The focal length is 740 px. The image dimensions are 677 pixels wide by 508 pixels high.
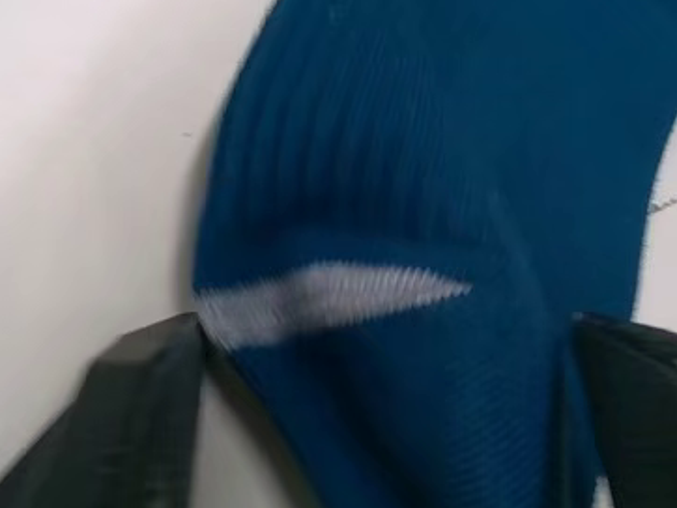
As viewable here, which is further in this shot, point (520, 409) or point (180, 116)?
point (180, 116)

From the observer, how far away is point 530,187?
0.359 feet

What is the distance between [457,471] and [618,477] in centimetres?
2.0

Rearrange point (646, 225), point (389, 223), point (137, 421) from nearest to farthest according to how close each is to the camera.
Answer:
point (137, 421)
point (389, 223)
point (646, 225)

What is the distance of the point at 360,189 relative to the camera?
0.302 ft

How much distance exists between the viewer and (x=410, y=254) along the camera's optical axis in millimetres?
90

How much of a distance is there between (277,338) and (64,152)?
4.1 cm

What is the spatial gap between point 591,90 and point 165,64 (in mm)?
70

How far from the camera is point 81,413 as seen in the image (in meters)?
0.07

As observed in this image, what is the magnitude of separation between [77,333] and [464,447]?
0.162ft

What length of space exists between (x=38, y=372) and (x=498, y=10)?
0.09 meters

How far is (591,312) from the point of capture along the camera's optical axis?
0.11 metres

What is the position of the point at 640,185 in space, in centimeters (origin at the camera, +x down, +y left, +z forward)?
(-1.1, -4.9, 12.1)

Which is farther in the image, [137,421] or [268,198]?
[268,198]

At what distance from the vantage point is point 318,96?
9.5 centimetres

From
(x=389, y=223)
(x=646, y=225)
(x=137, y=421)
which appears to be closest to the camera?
(x=137, y=421)

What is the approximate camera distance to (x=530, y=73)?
12.0 centimetres

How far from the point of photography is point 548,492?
0.276 ft

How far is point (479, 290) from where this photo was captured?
0.09 metres

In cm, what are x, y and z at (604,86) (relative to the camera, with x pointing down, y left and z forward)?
(-2.8, -4.5, 12.6)

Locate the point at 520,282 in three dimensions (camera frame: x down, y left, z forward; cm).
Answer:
(0.4, -2.3, 9.4)

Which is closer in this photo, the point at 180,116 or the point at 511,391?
the point at 511,391

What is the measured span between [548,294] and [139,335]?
0.06 m
